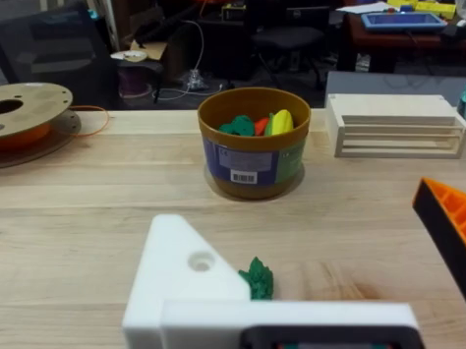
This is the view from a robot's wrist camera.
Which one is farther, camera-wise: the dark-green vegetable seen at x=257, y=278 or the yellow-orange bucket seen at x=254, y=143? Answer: The yellow-orange bucket is deeper.
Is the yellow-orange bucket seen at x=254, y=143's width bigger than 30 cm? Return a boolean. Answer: False
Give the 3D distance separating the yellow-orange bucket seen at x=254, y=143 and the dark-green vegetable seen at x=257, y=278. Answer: My estimate is 143 mm.
